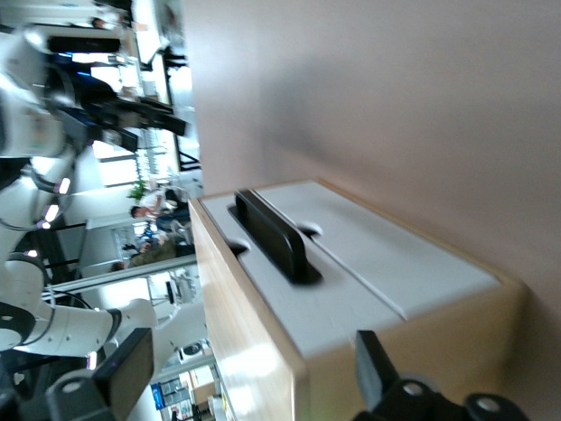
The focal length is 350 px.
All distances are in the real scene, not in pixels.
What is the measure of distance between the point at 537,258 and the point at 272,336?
0.209 meters

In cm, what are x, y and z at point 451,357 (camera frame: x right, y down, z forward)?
(13.5, 11.6, 27.4)

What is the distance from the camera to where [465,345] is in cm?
27.7

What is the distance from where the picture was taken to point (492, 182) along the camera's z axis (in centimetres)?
28.5

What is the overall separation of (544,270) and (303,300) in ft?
0.599

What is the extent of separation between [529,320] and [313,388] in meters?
0.192

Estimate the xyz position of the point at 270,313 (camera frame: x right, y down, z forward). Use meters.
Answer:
(-0.007, 0.074, 0.250)

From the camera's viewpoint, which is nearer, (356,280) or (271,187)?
(356,280)

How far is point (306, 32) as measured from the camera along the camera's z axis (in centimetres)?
50.0

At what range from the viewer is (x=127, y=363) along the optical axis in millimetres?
124

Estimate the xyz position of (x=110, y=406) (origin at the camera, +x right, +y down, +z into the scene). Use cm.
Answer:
(-5.5, 6.3, 11.2)

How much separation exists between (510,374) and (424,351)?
0.119 m

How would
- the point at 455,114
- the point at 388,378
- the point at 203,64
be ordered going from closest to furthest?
1. the point at 388,378
2. the point at 455,114
3. the point at 203,64

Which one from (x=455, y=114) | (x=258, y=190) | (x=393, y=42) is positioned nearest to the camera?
(x=455, y=114)

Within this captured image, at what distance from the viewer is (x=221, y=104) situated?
99.6 cm

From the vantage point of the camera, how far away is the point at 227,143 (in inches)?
40.06

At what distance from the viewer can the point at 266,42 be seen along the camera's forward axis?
2.072 ft

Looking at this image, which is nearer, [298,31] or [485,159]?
[485,159]

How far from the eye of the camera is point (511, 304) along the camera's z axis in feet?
0.922

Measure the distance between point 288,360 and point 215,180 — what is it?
1101mm

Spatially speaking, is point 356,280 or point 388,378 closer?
point 388,378

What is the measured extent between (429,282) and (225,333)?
0.230 m

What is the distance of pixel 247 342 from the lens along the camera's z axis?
11.63 inches
